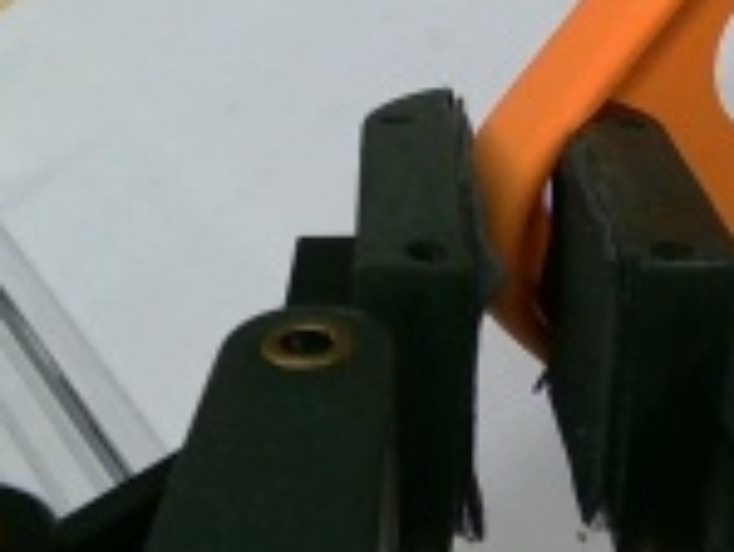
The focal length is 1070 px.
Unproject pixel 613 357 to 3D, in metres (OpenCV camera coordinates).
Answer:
(0.018, 0.006, 0.078)

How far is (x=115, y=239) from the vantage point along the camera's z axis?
30.9 cm

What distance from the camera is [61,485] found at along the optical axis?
0.272 meters

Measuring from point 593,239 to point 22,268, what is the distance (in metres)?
0.259

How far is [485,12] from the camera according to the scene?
312 mm

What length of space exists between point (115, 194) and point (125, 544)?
256 mm

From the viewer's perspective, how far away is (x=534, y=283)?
0.328 ft

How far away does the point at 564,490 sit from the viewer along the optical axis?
23.6 cm

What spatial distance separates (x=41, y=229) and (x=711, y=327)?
0.271 m

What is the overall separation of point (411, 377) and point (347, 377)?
1.1cm

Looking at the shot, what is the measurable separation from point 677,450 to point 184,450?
0.036m

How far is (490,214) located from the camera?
97mm

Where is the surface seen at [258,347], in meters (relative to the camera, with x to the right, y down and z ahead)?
(-0.007, 0.005, 0.075)

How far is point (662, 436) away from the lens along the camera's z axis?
0.079m

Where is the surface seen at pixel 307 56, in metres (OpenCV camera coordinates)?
(-0.018, -0.067, 0.324)

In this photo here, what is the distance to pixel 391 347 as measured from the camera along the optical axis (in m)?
0.075

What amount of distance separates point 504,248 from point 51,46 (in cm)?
29.8

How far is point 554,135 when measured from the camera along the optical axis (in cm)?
9.3
